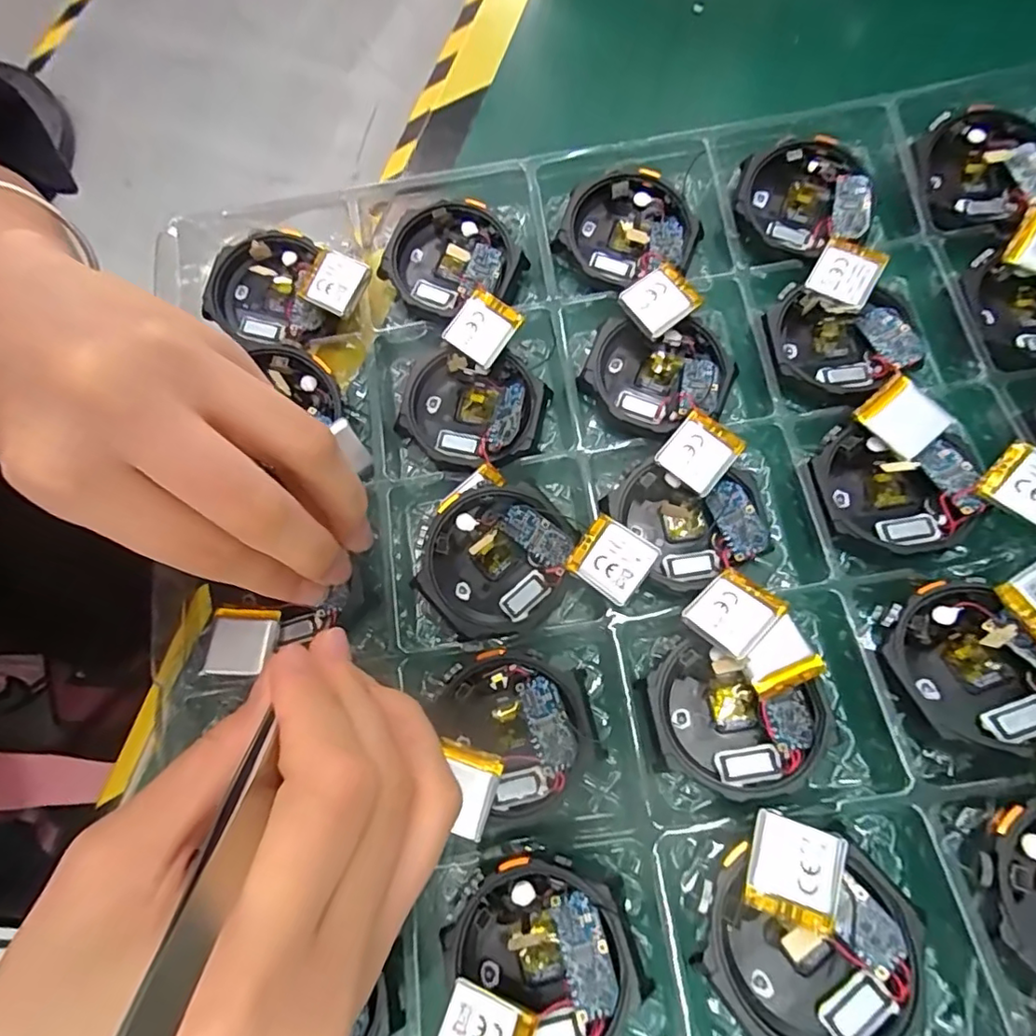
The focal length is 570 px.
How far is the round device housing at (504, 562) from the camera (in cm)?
18.9
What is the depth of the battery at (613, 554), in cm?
17.7
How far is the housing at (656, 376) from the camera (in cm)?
20.7
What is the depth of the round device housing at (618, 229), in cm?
22.3
